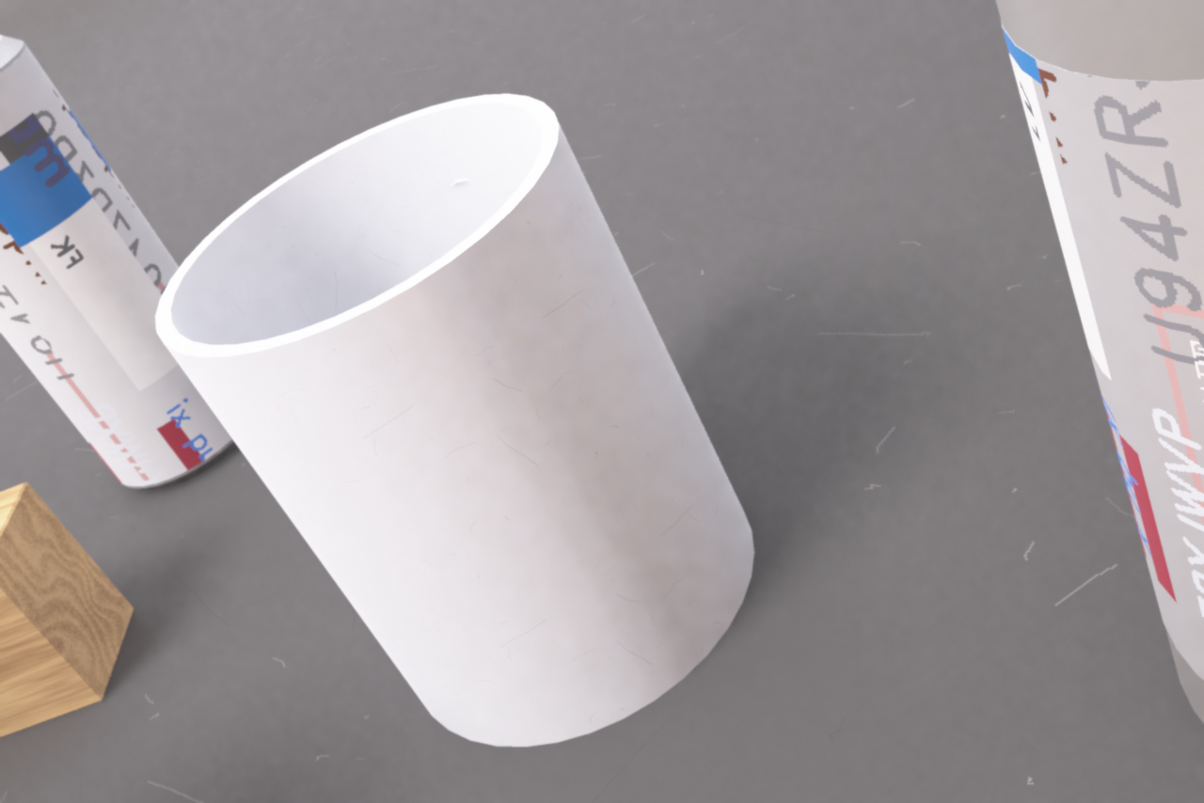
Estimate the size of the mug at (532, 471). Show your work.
Actual span ≈ 13.1 cm
Opposite edges: (310, 160), (681, 679)
Apparent span = √((681 − 310)² + (679 − 160)²) = 638 px
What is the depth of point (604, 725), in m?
0.275
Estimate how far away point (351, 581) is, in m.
0.265
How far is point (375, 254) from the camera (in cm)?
30.1
